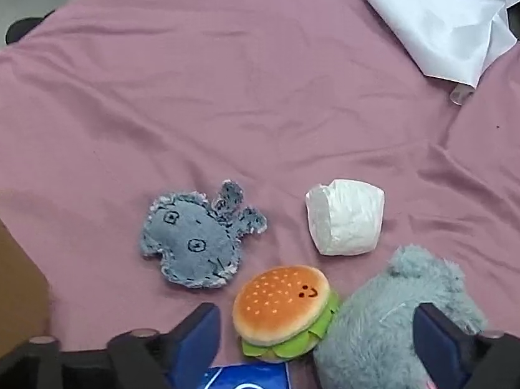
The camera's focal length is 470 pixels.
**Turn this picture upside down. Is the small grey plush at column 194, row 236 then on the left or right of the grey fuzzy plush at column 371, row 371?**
Right.

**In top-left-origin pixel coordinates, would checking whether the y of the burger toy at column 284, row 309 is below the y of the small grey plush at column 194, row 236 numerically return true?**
No.

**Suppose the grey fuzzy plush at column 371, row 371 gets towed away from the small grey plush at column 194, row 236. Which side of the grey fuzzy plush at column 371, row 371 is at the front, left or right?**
Right.

